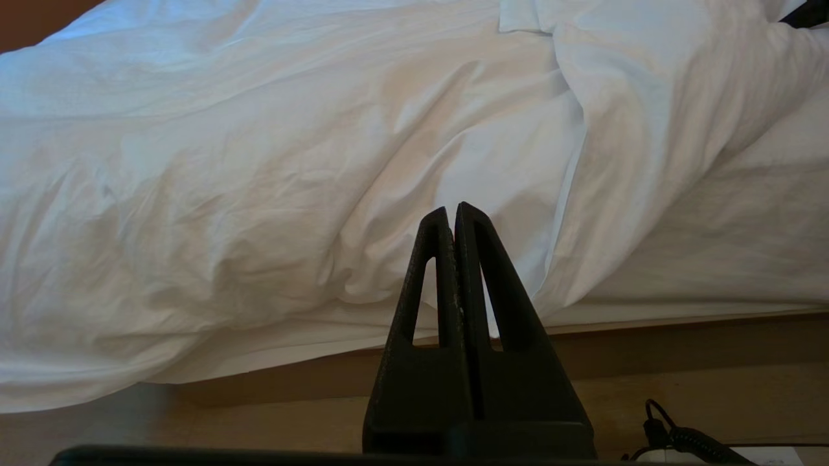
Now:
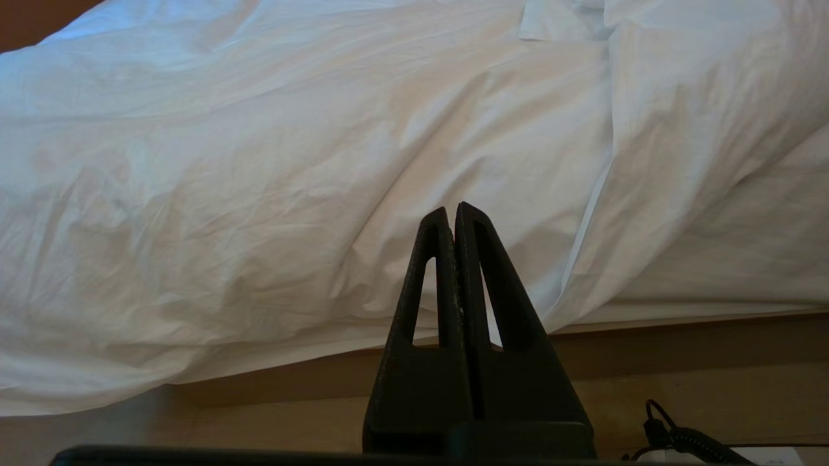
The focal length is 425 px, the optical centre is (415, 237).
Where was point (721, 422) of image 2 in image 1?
[722, 420]
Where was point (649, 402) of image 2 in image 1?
[648, 402]
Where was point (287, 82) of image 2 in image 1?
[280, 75]
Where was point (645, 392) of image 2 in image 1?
[644, 392]
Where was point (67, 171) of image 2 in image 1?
[57, 160]
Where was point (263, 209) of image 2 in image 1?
[253, 193]
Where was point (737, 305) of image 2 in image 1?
[733, 296]
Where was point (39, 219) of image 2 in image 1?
[27, 206]
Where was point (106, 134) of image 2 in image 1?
[98, 125]
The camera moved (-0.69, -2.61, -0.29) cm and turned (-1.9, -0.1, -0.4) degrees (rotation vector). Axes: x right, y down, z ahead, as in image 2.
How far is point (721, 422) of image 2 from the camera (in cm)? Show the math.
Match in image 1: (722, 420)
Lens distortion: small
With the camera's turn undone = (722, 420) rotated by (1.9, 0.1, 0.4) degrees = (718, 406)
Disparity in y = 406 - 422 = -16 px
Pixels from centre = 406 - 237 = 169 px
Depth = (focal length * move down - pixels from centre * move ahead) / disparity = (425 * (-2.61) - 169 * (-0.29)) / (-16) = (-1109.25 - (-49.01)) / (-16) = -1060.24 / (-16) = 66.3 cm
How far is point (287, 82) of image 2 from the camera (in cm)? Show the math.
Match in image 1: (280, 75)
Lens distortion: small
With the camera's turn undone = (280, 75) rotated by (1.9, 0.1, 0.4) degrees = (280, 58)
Disparity in y = 58 - 82 = -24 px
Pixels from centre = 58 - 237 = -179 px
Depth = (focal length * move down - pixels from centre * move ahead) / disparity = (425 * (-2.61) - (-179) * (-0.29)) / (-24) = (-1109.25 - 51.91) / (-24) = -1161.16 / (-24) = 48.4 cm
